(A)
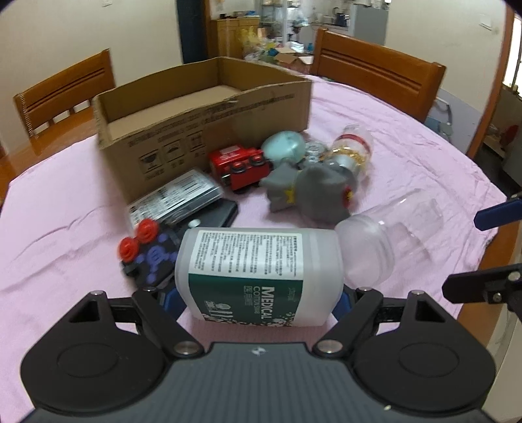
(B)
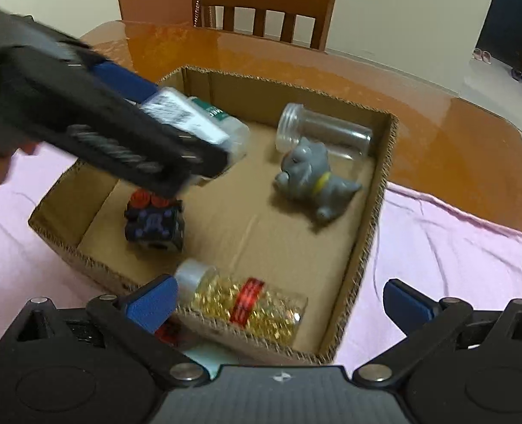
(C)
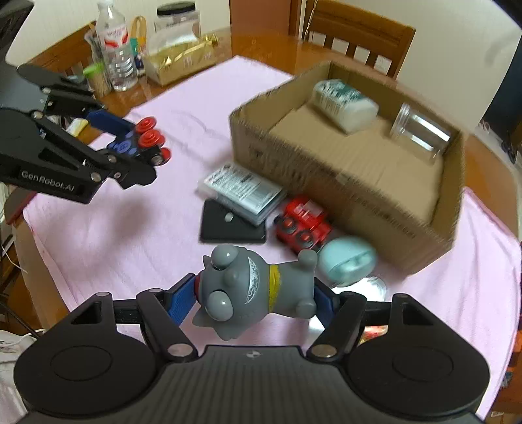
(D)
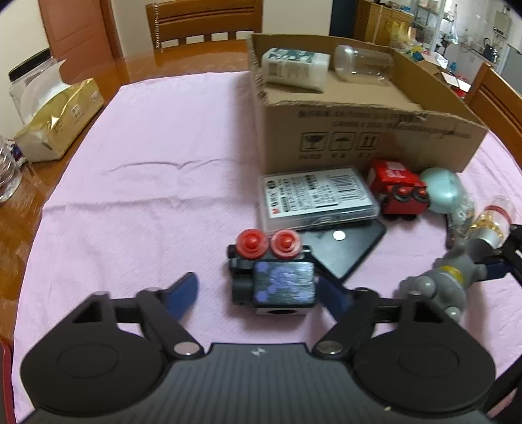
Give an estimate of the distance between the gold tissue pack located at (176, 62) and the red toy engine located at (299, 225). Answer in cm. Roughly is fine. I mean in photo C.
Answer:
39
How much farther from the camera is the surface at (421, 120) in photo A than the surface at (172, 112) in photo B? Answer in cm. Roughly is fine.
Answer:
23
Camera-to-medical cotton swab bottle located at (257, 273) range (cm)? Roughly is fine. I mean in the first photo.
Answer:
11
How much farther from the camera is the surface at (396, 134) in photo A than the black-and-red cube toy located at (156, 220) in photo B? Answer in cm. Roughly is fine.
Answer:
7
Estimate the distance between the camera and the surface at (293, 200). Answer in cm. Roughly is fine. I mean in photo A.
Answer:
20
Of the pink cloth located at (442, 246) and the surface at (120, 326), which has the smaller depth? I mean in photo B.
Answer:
surface at (120, 326)
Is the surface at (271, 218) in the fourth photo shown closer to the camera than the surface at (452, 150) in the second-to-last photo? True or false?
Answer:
True
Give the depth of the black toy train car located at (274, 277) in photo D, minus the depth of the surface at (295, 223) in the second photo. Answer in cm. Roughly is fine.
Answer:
-14
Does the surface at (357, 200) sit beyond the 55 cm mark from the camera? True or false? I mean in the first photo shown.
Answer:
False
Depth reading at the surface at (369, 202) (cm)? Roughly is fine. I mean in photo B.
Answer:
26
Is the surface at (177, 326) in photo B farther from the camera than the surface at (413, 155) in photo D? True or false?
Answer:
True
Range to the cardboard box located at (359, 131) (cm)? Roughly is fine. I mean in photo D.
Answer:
16
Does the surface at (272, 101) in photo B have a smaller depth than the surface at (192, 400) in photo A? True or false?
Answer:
False
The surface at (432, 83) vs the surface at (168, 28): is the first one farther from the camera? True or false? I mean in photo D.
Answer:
False
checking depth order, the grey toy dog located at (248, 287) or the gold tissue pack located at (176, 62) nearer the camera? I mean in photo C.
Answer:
grey toy dog
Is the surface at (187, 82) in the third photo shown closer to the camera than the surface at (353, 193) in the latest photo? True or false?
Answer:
False
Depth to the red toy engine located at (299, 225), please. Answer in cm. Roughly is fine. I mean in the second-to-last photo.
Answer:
23
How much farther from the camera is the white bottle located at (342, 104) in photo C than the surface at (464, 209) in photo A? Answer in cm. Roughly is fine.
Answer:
6
